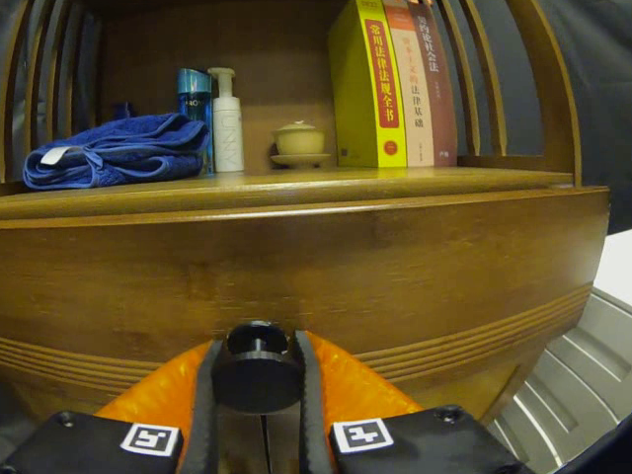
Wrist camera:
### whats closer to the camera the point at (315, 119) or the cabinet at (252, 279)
cabinet at (252, 279)

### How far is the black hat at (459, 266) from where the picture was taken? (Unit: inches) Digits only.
not in view

